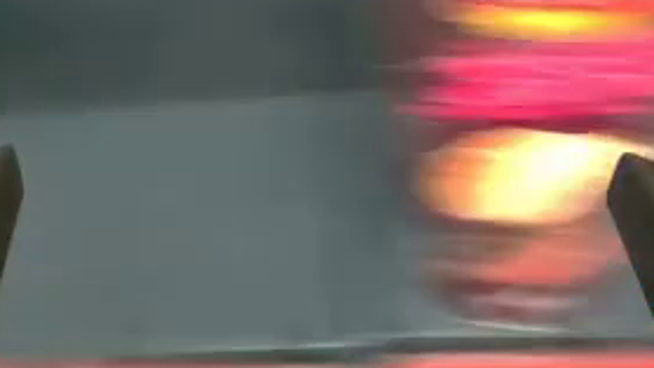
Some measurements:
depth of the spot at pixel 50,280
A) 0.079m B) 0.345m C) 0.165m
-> B
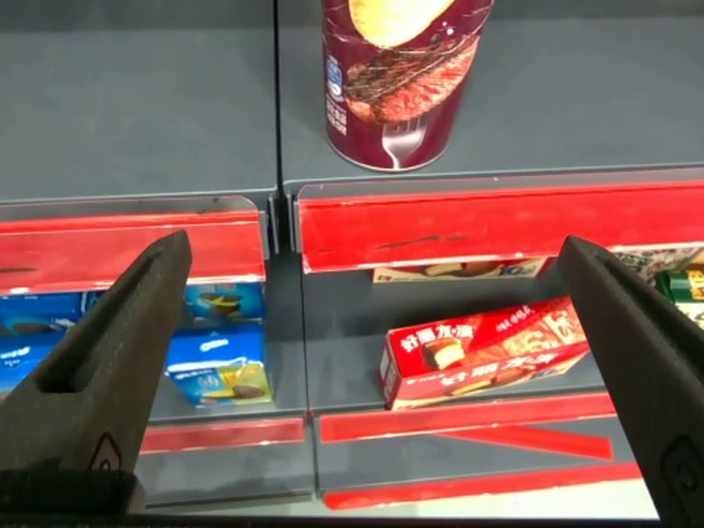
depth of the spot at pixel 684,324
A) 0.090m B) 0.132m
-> A
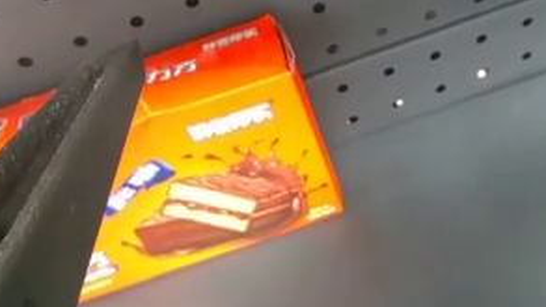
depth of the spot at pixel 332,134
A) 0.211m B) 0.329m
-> B
